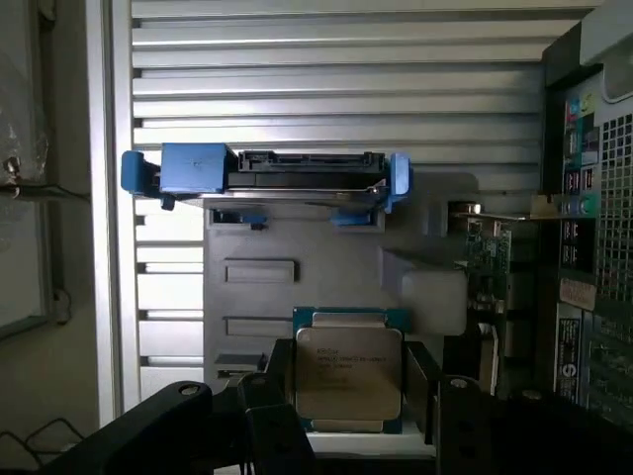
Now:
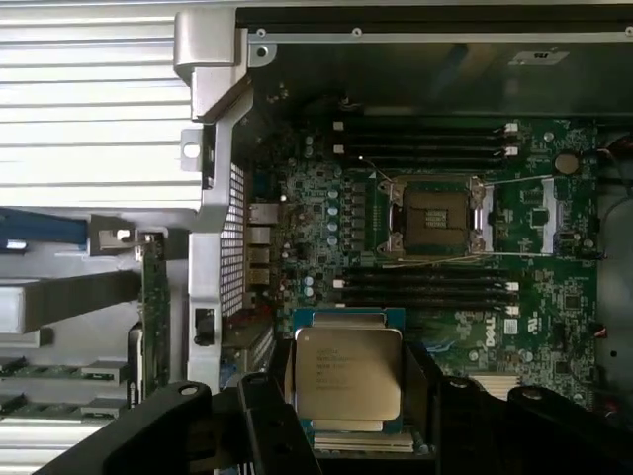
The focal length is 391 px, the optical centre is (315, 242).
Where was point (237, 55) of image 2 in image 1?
out of view
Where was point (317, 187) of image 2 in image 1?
out of view
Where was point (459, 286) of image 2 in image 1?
out of view
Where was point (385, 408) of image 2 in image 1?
moved
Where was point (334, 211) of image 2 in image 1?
out of view
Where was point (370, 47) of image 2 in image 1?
out of view
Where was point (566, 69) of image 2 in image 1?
out of view
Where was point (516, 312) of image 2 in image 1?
out of view
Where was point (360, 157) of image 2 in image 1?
out of view
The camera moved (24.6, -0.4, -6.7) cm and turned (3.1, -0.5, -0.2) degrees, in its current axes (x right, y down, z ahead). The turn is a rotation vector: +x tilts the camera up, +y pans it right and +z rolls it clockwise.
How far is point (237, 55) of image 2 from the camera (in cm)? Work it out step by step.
Match in image 1: out of view, so can't triangulate
Depth by eye: about 20.6 cm
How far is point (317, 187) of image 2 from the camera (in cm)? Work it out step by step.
Match in image 1: out of view, so can't triangulate
Depth by eye: about 35.4 cm
